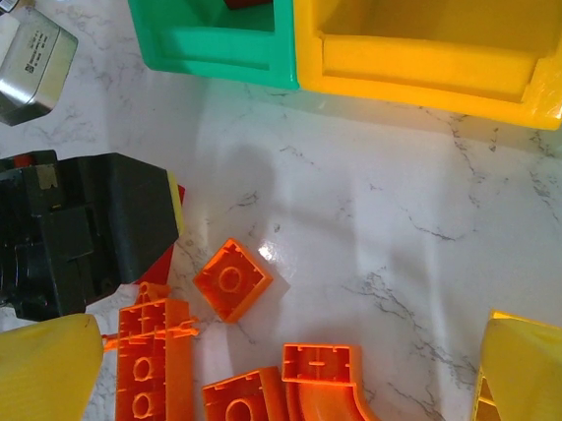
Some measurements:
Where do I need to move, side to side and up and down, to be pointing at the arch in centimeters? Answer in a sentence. In the plane at right angles to the fingers, the tool must move to align with the arch by 1.2 cm to the right and 6.9 cm down.
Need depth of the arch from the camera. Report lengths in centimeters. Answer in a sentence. The arch has a depth from the camera of 16.0 cm.
